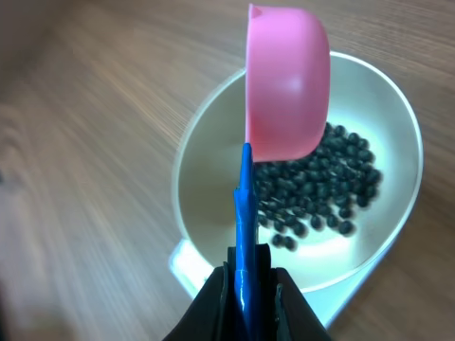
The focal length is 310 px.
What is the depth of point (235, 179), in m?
0.277
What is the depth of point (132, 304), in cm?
34.2
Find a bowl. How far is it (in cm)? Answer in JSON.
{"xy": [370, 107], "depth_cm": 21.7}
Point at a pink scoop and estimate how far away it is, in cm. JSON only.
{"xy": [287, 43], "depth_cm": 12.1}
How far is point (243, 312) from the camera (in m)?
0.076
